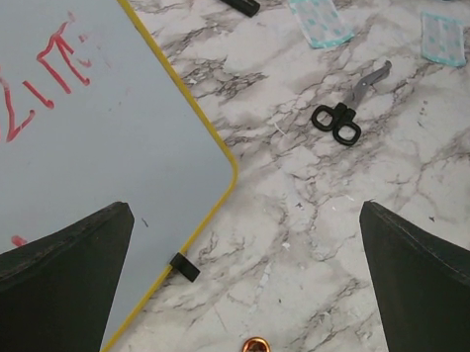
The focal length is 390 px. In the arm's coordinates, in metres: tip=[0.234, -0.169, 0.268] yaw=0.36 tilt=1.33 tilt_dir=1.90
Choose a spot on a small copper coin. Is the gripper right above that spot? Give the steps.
Small copper coin: pixel (256, 350)
Where the gripper would land: (221, 295)
Offset right in the image ≈ 0.034 m
Offset up in the image ≈ -0.048 m
Image right, in the arm's axes = (cos(yaw), sin(yaw)) = (cos(0.36), sin(0.36)) = (0.936, 0.352)
Image up, in the arm's axes = (-sin(yaw), cos(yaw)) = (-0.352, 0.936)
Move = offset right * image right + offset up * image up = 0.034 * (0.936, 0.352) + (-0.048) * (-0.352, 0.936) = (0.049, -0.033) m
Target = tip + move = (0.234, -0.169) + (0.049, -0.033) = (0.283, -0.202) m
Distance to move = sqrt(0.049^2 + (-0.033)^2) = 0.059 m
Lined up (within 0.02 m)? 0.059 >= 0.02, so no
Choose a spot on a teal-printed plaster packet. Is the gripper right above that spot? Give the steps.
Teal-printed plaster packet: pixel (323, 26)
Where the gripper would land: (221, 295)
Offset right in the image ≈ 0.120 m
Offset up in the image ≈ 0.350 m
Image right, in the arm's axes = (cos(yaw), sin(yaw)) = (cos(0.36), sin(0.36)) = (0.936, 0.352)
Image up, in the arm's axes = (-sin(yaw), cos(yaw)) = (-0.352, 0.936)
Move = offset right * image right + offset up * image up = 0.120 * (0.936, 0.352) + 0.350 * (-0.352, 0.936) = (-0.011, 0.370) m
Target = tip + move = (0.234, -0.169) + (-0.011, 0.370) = (0.223, 0.201) m
Distance to move = sqrt((-0.011)^2 + 0.370^2) = 0.370 m
Lined up (within 0.02 m)? 0.370 >= 0.02, so no
